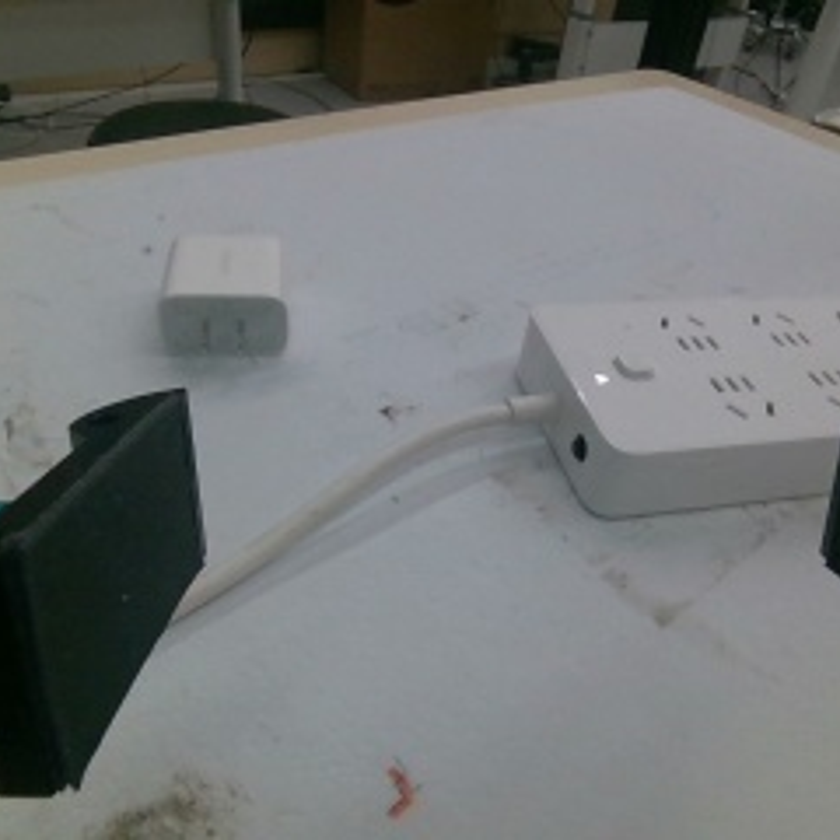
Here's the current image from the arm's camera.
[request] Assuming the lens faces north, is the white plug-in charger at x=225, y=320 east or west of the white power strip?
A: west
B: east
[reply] A
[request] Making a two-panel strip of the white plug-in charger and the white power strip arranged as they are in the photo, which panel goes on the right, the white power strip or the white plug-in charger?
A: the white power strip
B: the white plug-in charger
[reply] A
